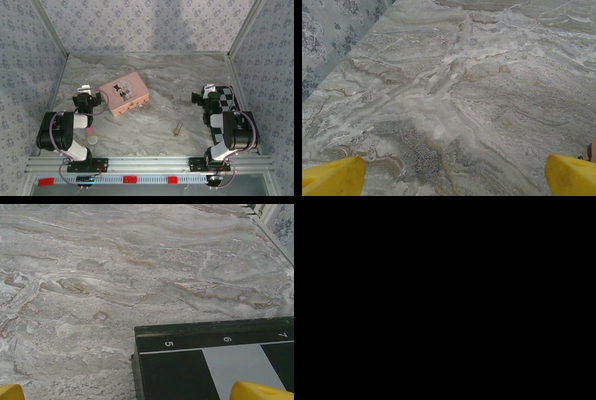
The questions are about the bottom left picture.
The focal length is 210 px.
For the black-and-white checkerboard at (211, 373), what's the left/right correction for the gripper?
0.049 m to the right
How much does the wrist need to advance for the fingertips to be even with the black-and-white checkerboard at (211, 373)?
0.027 m
